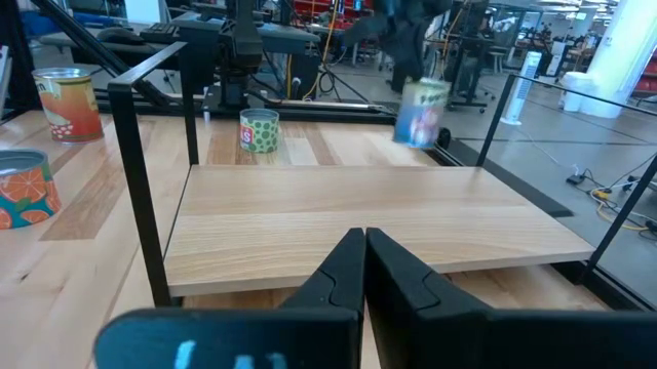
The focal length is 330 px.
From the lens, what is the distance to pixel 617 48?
4.129 metres

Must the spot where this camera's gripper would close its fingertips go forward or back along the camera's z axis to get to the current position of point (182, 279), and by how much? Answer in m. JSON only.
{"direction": "forward", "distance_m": 0.128}

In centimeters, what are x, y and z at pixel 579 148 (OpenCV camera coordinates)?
(300.8, -48.1, 400.3)

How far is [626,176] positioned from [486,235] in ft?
13.821

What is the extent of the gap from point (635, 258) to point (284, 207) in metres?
2.706

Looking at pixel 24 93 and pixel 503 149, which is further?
pixel 503 149

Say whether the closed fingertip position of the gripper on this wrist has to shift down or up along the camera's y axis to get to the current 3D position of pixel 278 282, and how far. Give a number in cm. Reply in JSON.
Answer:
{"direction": "down", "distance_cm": 5.4}

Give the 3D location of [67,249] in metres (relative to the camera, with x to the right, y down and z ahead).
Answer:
(-0.250, 0.059, 0.311)

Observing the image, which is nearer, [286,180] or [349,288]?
[349,288]

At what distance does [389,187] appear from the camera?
40.6 cm

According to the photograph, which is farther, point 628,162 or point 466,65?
point 466,65

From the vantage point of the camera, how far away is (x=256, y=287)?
0.826ft

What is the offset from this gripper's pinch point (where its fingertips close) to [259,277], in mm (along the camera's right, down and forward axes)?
(-65, 49, 140)

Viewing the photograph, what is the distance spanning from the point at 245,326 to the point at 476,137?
4266 millimetres

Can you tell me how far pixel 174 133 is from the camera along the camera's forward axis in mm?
596

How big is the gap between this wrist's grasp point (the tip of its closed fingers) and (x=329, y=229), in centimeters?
20.8

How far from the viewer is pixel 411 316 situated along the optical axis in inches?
2.48

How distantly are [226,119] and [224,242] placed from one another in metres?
0.480

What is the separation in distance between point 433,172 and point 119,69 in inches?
23.56

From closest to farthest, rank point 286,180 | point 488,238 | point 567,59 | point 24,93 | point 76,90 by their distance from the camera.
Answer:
point 488,238
point 286,180
point 76,90
point 24,93
point 567,59

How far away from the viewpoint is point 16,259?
0.959 ft

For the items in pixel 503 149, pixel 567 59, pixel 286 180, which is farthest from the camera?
pixel 567 59

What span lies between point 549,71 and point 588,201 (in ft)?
8.919

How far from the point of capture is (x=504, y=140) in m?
3.954

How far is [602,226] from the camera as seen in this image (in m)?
2.424

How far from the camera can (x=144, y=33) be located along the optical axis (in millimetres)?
1049

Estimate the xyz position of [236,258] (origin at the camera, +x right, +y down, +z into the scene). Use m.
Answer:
(-0.075, 0.056, 0.263)
